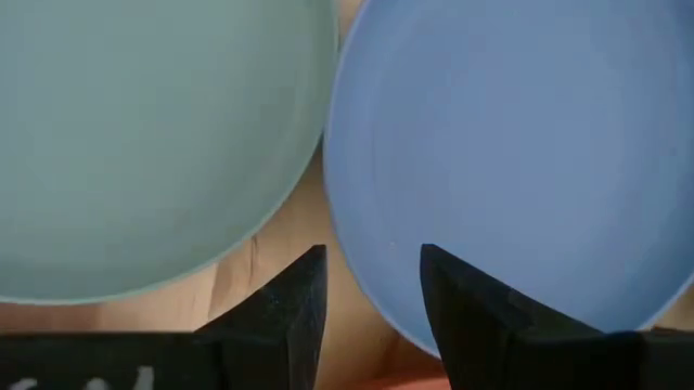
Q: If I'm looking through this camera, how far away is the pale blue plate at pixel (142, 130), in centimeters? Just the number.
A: 14.1
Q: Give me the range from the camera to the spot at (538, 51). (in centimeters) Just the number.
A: 16.7
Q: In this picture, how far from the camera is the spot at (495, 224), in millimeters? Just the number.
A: 182
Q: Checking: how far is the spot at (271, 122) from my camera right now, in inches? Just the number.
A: 5.9
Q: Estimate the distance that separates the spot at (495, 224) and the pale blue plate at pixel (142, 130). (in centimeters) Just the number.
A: 17.0
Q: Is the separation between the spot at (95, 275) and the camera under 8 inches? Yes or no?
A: yes
